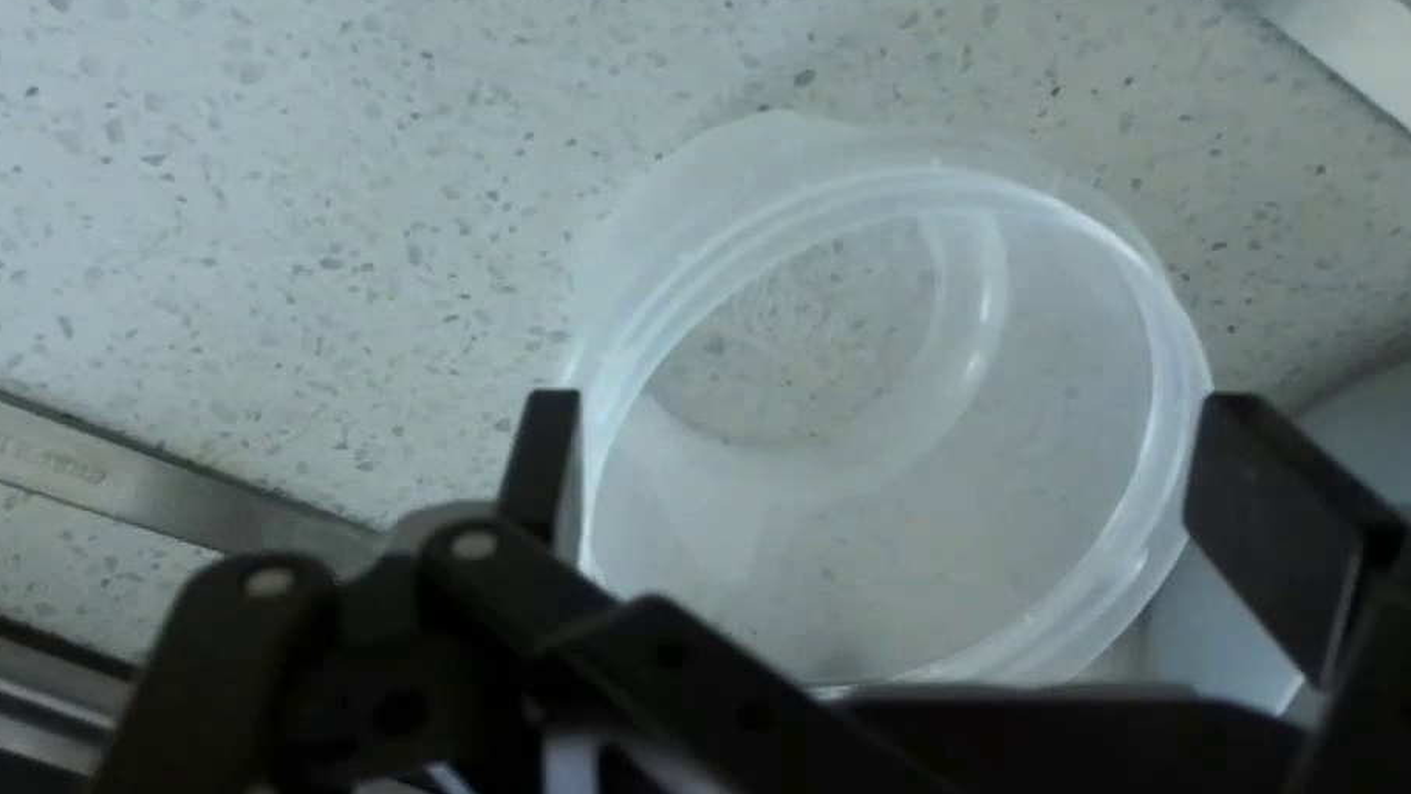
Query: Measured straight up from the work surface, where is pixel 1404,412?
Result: approx. 30 mm
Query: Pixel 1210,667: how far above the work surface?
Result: approx. 43 mm
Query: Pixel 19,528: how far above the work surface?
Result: approx. 0 mm
